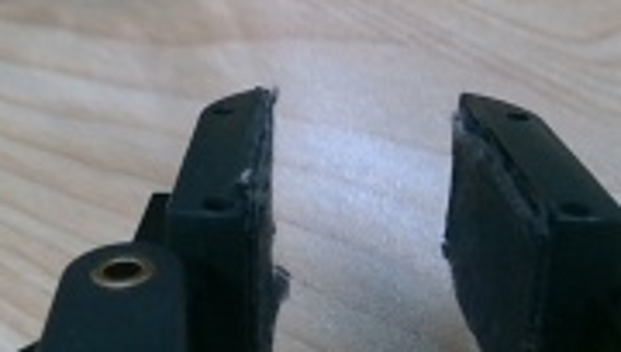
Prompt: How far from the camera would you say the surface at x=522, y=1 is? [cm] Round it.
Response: 15 centimeters

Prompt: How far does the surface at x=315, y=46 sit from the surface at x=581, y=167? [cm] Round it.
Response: 8 centimeters

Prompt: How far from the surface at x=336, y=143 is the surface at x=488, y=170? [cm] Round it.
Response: 6 centimeters

